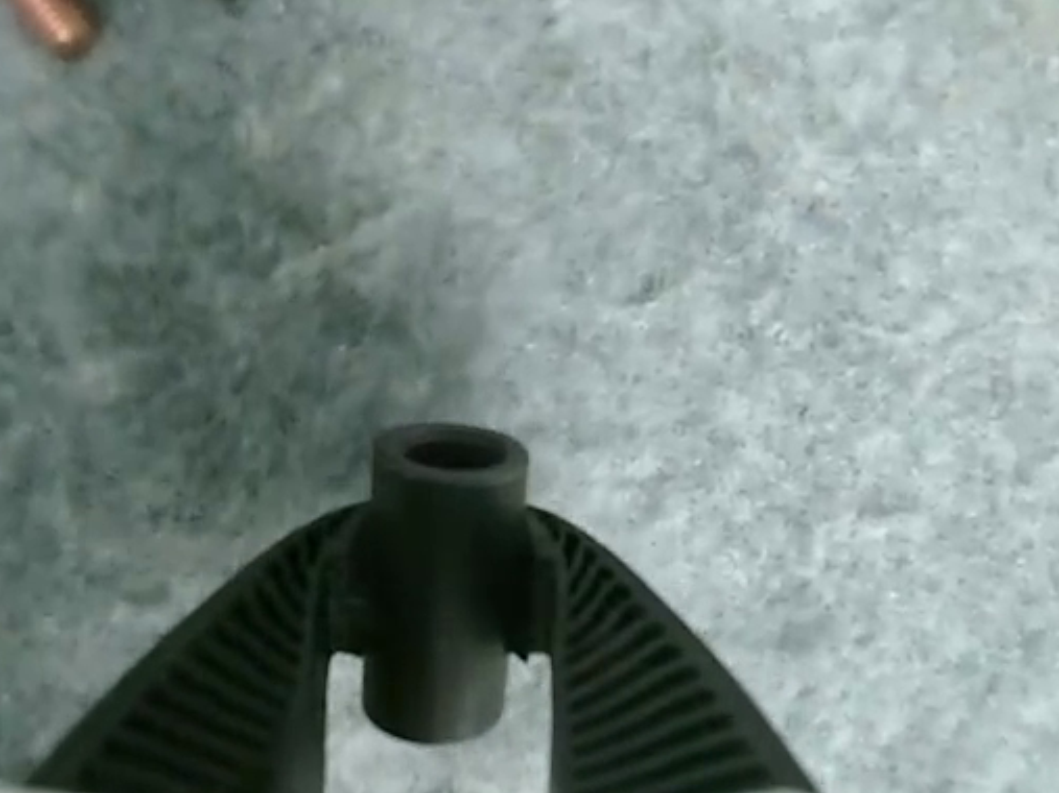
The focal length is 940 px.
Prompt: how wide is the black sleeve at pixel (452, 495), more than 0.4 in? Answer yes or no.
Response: yes

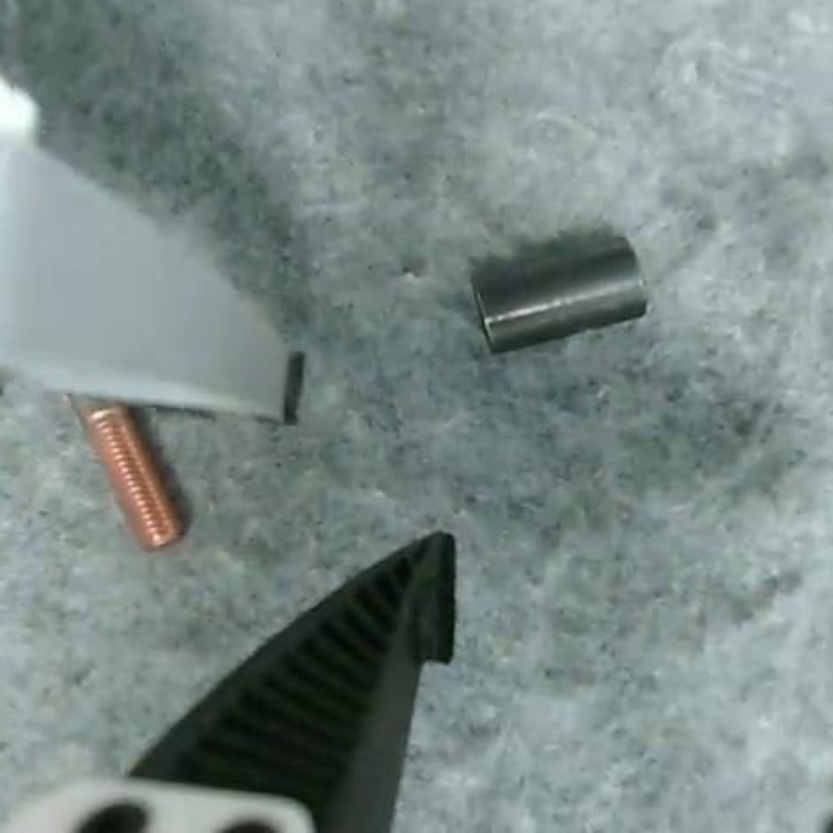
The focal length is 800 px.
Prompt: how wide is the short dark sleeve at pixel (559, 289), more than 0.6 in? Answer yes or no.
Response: yes

